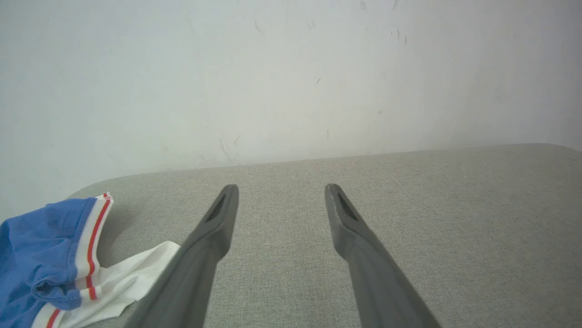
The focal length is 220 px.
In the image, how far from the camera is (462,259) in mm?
232

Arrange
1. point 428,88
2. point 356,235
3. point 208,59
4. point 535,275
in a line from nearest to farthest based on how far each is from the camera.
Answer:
point 356,235, point 535,275, point 208,59, point 428,88

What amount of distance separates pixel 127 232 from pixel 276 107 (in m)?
0.355

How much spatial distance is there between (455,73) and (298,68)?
357 millimetres

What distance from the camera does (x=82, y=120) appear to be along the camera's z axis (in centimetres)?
48.5

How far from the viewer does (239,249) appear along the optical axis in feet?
0.843

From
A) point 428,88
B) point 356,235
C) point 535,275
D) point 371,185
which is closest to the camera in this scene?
point 356,235

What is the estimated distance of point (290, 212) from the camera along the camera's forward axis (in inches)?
12.01

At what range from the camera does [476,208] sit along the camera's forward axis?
0.967ft

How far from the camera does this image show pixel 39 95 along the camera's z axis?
448 millimetres

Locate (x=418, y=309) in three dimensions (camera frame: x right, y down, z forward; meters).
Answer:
(0.031, 0.036, 0.052)

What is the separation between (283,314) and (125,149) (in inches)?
21.22

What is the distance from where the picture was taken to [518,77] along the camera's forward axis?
0.507 m

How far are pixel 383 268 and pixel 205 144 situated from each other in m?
0.535

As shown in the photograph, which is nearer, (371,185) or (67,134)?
(371,185)

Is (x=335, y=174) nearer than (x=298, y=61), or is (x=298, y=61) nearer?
(x=335, y=174)

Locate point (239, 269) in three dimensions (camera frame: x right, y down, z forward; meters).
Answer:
(-0.052, 0.116, 0.235)

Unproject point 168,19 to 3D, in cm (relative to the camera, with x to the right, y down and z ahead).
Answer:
(-22.0, -25.6, 40.3)

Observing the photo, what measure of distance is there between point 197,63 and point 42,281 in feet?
1.320

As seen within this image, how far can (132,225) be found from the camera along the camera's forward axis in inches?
12.00

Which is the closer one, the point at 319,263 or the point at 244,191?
the point at 319,263

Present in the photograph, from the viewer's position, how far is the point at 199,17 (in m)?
0.407

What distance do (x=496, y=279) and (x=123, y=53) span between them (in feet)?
2.147
